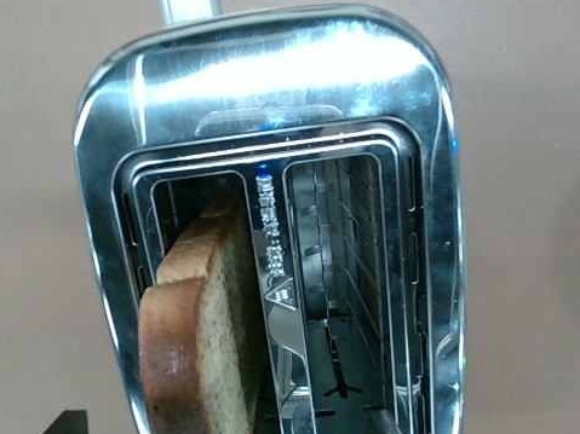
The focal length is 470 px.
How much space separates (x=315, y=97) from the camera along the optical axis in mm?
172

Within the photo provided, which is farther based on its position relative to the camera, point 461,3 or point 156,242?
point 461,3

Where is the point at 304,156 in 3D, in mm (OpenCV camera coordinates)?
(5, -22, 178)

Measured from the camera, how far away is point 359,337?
12.11 inches

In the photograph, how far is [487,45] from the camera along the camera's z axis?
349mm

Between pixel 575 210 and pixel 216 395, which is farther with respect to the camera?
pixel 575 210

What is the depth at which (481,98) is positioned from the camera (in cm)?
35.8

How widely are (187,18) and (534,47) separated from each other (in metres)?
0.264

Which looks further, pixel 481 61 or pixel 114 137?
pixel 481 61

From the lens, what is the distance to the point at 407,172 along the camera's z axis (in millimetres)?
183

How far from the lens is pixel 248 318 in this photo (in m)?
0.226

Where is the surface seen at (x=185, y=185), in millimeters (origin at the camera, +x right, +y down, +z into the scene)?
(-50, -15, 225)

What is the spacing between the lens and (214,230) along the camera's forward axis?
206 mm

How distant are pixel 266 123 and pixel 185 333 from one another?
80 mm

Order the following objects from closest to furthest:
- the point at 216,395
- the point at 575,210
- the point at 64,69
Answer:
1. the point at 216,395
2. the point at 64,69
3. the point at 575,210

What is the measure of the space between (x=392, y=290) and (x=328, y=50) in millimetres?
97

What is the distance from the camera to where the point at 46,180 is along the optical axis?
35.8cm

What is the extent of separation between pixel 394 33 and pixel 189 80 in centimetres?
7.4

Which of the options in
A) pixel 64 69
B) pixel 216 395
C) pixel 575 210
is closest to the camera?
pixel 216 395

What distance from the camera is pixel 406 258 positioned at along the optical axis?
0.191 m

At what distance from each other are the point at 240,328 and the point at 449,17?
0.269 m

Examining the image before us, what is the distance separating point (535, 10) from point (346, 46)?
0.808 feet

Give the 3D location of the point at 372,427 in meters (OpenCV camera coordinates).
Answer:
(0.024, 0.063, 0.138)
